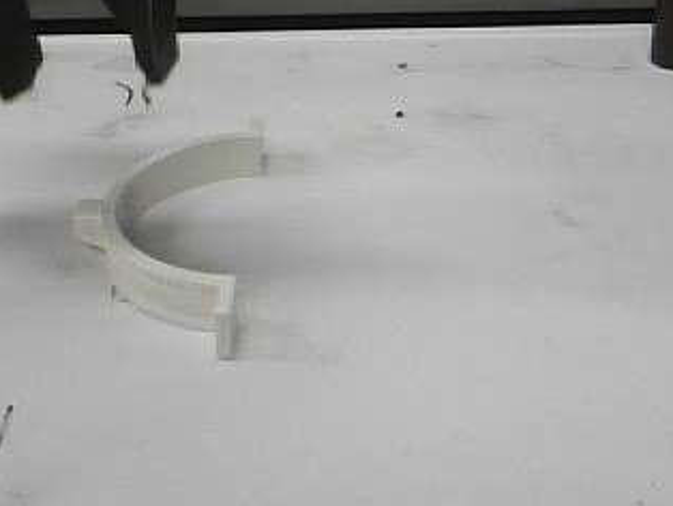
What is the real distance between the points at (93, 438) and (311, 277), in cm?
11.2
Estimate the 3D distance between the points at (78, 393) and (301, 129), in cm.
21.4
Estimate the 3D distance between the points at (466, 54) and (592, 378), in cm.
29.2
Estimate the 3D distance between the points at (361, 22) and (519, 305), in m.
0.306
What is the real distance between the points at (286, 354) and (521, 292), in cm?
9.6
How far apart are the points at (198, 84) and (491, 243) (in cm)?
22.0
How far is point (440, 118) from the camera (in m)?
0.546
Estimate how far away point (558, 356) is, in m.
0.370
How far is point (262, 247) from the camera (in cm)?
43.6
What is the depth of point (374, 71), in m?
0.605
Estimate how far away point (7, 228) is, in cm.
45.2
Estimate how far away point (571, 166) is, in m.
0.494
